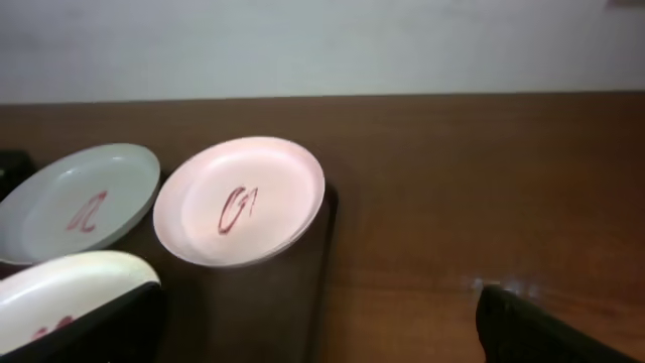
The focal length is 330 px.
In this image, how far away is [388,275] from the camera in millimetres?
297

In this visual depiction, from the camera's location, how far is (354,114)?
0.551 metres

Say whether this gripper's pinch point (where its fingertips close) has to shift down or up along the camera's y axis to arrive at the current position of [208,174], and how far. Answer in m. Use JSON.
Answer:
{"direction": "up", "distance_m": 0.041}

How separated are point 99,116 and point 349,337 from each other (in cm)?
64.0

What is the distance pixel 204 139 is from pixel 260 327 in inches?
13.51

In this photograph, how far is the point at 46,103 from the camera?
0.707 metres

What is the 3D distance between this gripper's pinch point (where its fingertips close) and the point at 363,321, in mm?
191

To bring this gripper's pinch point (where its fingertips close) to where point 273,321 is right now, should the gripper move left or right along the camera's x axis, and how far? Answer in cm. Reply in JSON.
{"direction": "left", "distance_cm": 3.8}

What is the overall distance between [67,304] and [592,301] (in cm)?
44.8

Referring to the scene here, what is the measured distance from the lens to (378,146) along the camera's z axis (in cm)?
46.6

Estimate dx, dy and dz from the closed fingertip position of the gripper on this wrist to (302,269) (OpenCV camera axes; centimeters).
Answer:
(-1.6, 4.9, 21.4)

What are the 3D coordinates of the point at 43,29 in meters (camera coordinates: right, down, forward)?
(-0.513, -0.280, 0.603)

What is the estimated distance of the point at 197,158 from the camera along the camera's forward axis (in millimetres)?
405

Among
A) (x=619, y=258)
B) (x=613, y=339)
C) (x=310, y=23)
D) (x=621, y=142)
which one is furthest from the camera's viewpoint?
(x=310, y=23)

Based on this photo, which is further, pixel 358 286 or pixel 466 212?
pixel 466 212

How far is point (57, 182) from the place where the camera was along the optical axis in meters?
0.423

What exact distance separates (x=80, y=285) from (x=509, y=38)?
0.656 m

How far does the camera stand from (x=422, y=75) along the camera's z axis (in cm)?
57.4

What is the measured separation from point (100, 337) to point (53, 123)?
0.739m

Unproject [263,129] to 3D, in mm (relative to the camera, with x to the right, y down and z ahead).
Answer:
(-91, -83, 534)

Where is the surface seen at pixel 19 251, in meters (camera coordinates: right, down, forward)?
(-0.321, 0.076, 0.347)

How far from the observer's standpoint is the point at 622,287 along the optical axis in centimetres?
26.9

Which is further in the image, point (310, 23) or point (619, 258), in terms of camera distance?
point (310, 23)

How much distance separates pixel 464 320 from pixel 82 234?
0.395 meters

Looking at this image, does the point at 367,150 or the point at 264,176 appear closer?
the point at 264,176

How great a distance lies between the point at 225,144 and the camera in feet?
1.377

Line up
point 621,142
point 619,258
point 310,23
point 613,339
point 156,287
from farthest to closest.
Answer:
point 310,23 → point 621,142 → point 619,258 → point 613,339 → point 156,287
